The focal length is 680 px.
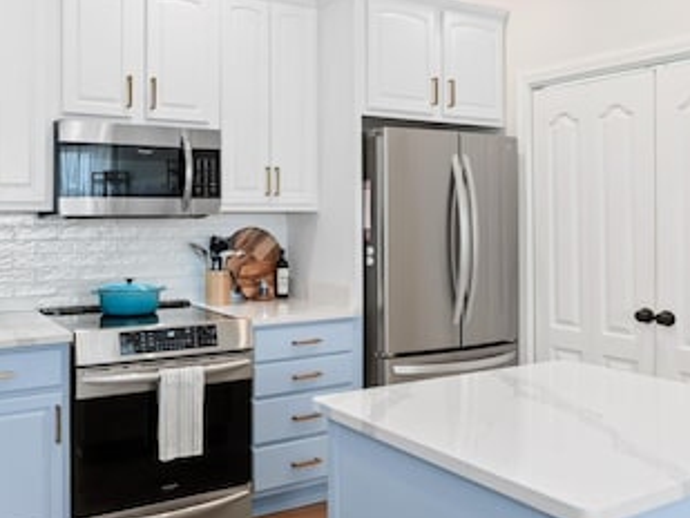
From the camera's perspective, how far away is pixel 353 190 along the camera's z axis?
3.41m

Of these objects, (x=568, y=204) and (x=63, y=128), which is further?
(x=568, y=204)

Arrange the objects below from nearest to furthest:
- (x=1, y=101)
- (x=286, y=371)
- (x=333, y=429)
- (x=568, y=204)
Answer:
1. (x=333, y=429)
2. (x=1, y=101)
3. (x=286, y=371)
4. (x=568, y=204)

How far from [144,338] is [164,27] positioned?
1.45 metres

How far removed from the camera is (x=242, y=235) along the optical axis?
3.65m

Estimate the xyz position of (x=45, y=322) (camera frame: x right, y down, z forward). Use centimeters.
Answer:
(-124, 27, 267)

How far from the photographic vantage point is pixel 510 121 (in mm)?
3975

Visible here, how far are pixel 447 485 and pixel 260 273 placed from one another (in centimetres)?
231

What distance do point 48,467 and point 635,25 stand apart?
10.5 ft

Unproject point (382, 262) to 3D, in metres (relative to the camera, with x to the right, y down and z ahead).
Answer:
(0.16, 0.01, 3.35)

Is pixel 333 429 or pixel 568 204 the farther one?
pixel 568 204

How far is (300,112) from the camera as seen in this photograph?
11.7ft

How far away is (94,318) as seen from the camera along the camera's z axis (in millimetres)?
2947

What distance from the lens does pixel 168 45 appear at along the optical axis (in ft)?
10.0

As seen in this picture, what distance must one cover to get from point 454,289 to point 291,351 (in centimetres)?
91

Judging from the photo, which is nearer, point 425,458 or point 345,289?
point 425,458

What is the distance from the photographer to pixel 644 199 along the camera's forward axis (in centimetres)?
342

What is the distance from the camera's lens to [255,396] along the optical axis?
3061 mm

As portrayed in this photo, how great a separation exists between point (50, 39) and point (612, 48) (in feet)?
8.51

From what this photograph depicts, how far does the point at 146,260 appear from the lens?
335cm

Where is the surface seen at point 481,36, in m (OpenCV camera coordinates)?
(0.71, -1.21, 3.87)

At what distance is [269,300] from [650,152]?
1.89m

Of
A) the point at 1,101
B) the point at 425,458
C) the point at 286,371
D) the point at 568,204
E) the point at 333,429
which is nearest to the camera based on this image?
the point at 425,458
